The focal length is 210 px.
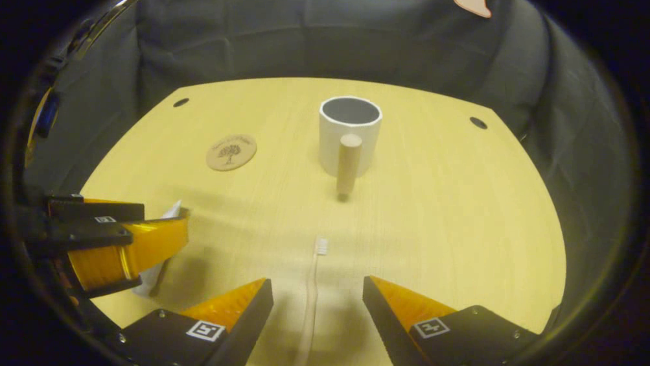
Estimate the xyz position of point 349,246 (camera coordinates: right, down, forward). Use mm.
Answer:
(29, 83, 229)

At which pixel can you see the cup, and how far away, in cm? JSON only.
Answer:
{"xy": [350, 134], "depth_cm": 20.5}

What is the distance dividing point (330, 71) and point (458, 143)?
1.570 ft

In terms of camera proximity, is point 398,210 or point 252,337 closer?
point 252,337

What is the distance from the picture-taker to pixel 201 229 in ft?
0.767

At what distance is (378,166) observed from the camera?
1.016ft

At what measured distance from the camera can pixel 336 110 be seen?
0.890 ft

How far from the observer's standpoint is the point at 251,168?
0.304 m

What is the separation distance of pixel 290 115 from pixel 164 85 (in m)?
0.682

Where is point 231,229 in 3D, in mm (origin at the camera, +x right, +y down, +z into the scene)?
(-117, 66, 238)

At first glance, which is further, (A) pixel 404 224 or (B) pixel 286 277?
(A) pixel 404 224

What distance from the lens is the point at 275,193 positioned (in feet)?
0.904

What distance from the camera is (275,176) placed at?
0.295 m

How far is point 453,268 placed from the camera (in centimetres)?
20.2

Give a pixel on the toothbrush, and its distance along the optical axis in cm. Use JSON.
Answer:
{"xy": [310, 300], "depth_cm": 18.6}

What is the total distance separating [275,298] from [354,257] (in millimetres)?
103

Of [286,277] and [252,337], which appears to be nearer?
[252,337]

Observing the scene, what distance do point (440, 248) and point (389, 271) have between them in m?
0.077

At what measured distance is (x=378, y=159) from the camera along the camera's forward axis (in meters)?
0.319
